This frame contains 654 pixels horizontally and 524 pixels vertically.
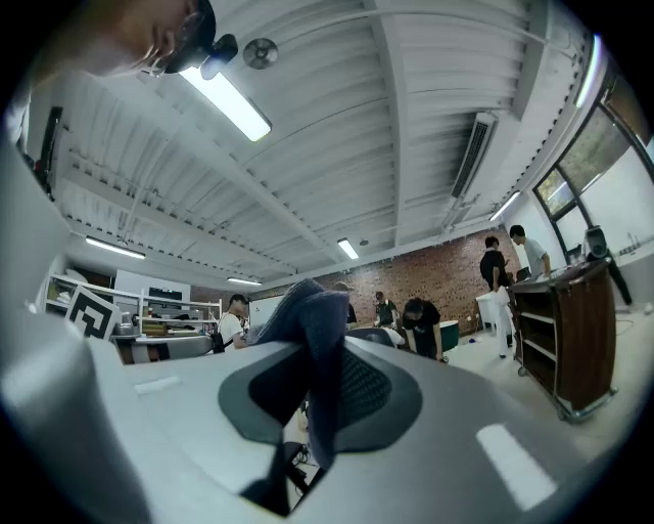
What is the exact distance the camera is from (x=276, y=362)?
66mm

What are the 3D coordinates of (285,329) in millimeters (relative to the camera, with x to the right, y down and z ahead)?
(-25, 46, 91)

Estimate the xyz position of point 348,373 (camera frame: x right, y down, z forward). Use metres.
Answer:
(0.014, 0.070, 0.079)

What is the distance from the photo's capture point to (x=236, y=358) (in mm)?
61

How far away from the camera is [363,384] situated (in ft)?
0.216

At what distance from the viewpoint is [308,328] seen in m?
0.088

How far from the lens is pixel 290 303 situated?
92mm

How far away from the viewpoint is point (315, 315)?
8.9 cm

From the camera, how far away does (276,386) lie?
6.4 cm

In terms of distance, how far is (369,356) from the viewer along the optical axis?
69 millimetres

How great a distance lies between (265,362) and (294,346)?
23 mm

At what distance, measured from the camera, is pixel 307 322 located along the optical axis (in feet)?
0.291

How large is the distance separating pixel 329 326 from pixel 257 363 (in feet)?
0.149

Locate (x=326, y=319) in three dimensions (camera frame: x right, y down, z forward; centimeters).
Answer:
(0.0, 3.9, 8.9)
